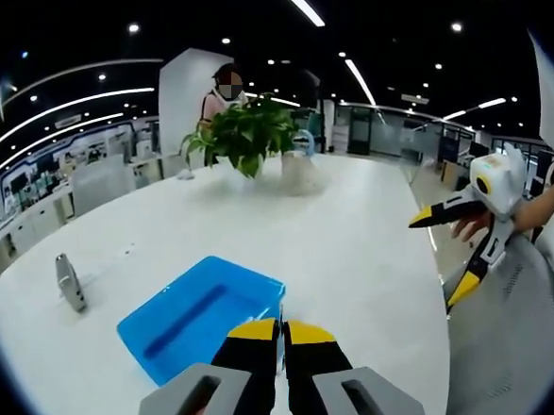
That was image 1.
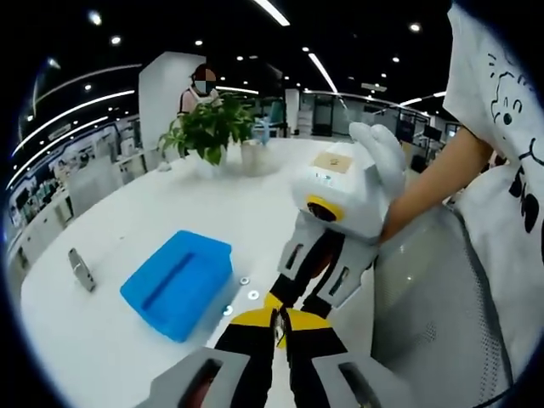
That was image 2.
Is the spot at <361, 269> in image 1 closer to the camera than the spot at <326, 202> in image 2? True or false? False
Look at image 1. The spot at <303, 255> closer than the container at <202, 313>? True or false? False
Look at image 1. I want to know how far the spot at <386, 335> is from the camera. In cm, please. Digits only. 17.9
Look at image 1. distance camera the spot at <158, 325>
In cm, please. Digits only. 17.6
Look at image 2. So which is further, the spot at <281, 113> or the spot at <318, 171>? spot at <281, 113>
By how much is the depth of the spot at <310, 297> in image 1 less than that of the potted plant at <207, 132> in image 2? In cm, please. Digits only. 24.4
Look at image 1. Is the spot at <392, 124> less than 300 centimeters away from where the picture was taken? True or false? False
